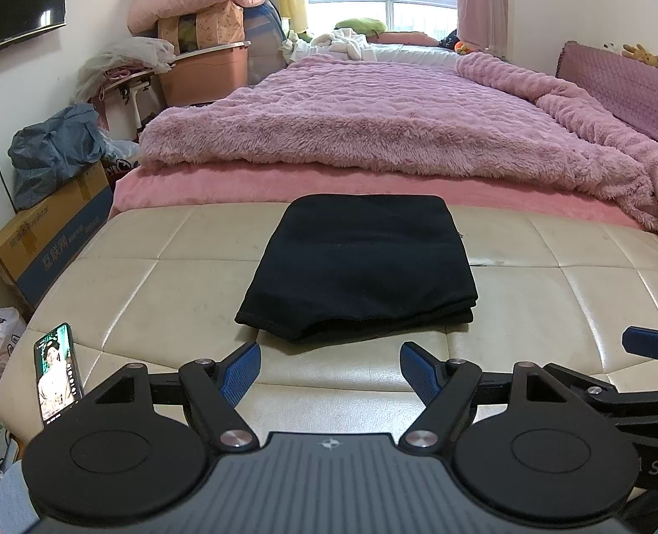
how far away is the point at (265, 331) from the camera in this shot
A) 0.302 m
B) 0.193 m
A
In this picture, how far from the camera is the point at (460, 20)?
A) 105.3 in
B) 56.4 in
B
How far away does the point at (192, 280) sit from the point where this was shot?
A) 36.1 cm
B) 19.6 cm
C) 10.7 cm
A
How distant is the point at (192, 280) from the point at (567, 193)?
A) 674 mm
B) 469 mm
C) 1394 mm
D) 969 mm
A
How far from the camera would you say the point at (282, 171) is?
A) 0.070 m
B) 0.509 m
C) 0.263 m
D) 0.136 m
B
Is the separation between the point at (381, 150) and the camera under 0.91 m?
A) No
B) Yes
B
